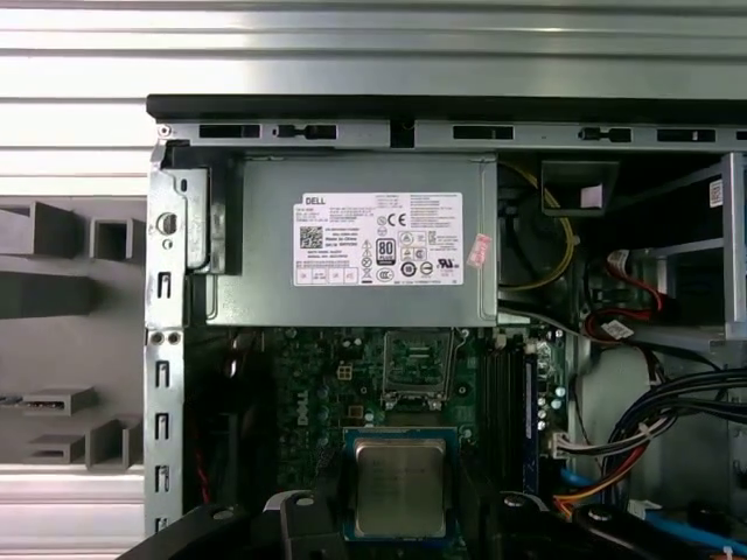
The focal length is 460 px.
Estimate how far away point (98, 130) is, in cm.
37.1
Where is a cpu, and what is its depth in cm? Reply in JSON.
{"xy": [400, 485], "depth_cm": 14.8}
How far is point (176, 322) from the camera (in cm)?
19.6
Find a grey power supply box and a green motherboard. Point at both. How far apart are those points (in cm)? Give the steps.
Grey power supply box: at (350, 256), depth ≈ 21.2 cm
Green motherboard: at (316, 396), depth ≈ 35.0 cm
Gap in the image plane ≈ 10.3 cm
Depth gap = 35.0 − 21.2 = 13.8 cm
Straight-line distance = √(gap in the image plane² + depth gap²) = √(10.3² + 13.8²) = 17.2 cm
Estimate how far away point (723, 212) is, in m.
0.219
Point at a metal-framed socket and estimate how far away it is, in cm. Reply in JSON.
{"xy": [419, 361], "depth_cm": 35.2}
